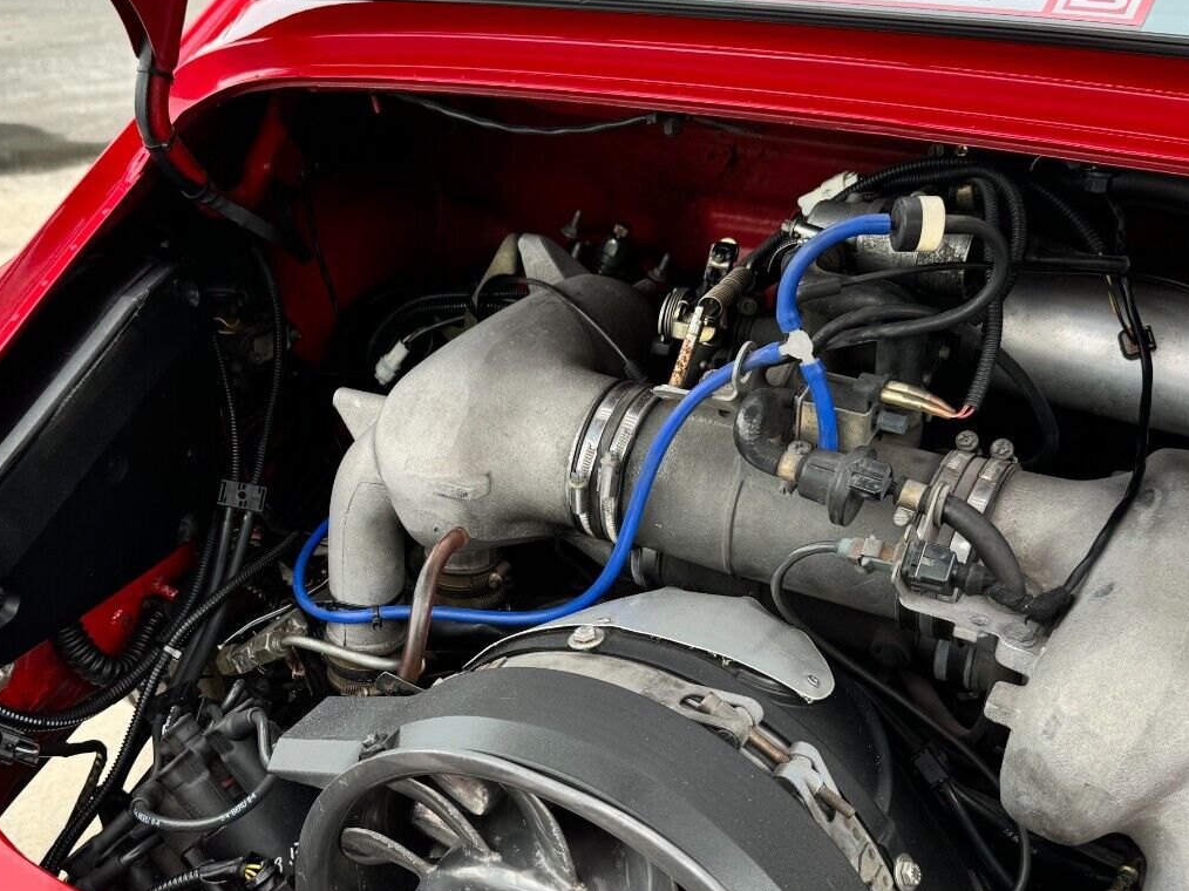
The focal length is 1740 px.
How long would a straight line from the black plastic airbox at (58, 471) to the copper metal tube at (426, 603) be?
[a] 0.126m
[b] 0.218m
b
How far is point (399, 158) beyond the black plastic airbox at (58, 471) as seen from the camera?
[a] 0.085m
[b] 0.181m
b
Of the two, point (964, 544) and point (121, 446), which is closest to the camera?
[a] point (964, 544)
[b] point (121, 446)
a
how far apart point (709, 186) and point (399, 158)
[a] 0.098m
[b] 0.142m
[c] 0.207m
c
